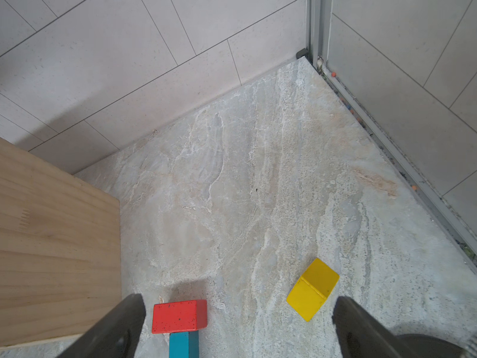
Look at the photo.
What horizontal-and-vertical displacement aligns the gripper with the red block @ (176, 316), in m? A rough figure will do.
left by 0.07, down by 0.14

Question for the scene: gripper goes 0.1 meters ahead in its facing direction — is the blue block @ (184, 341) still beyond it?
no

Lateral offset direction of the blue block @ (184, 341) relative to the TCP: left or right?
left

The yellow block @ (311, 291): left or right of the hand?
right

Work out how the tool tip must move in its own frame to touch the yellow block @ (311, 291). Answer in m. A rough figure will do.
right by 0.07, down by 0.09, forward by 0.08

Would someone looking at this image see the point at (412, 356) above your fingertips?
no

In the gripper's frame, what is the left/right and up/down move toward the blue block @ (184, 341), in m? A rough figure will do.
left by 0.06, down by 0.16

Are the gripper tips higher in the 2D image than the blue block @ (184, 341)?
yes

